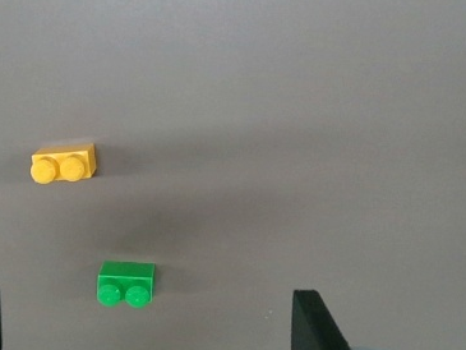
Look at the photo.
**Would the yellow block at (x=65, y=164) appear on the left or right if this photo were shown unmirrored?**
left

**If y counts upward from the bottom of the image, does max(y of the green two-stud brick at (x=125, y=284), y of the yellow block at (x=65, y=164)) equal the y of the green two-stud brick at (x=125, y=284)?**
no

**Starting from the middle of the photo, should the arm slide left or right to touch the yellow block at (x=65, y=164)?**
left

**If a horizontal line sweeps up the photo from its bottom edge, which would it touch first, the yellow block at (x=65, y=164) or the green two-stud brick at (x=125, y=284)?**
the green two-stud brick

